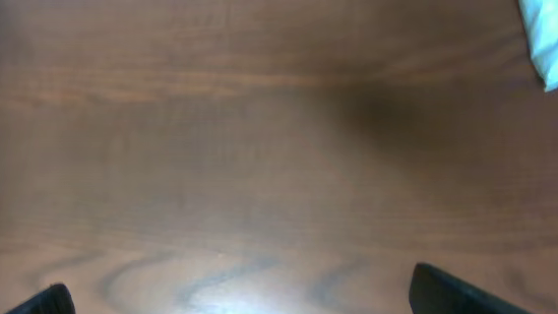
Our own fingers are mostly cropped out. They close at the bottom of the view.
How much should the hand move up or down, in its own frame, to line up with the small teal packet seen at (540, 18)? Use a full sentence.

The gripper's vertical error to the small teal packet seen at (540, 18), expressed in its own frame, is 82 mm up.

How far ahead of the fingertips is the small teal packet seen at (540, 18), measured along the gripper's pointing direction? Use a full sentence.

Along the gripper's pointing direction, the small teal packet seen at (540, 18) lies ahead of the fingertips by 263 mm.

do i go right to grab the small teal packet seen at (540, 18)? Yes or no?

yes

